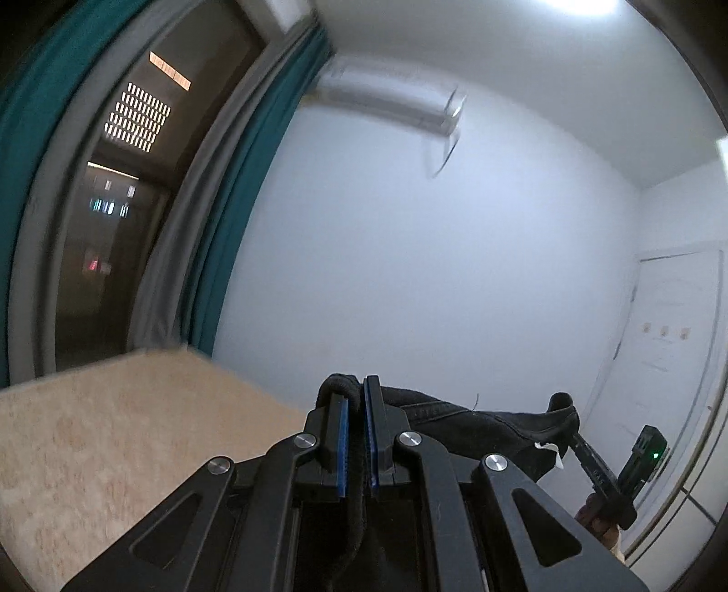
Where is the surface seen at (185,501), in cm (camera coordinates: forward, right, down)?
(5.7, -3.9, 4.1)

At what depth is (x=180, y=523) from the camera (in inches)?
2.12

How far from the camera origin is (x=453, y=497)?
5.8 centimetres

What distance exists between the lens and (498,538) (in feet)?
0.164

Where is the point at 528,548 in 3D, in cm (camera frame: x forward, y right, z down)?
(4.4, 2.9, 4.2)

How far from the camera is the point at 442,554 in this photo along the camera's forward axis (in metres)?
0.044

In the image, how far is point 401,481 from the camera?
70mm

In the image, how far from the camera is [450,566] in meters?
0.042

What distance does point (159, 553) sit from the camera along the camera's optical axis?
0.153ft

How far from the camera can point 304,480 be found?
2.69 inches

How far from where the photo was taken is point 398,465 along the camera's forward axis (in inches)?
2.98
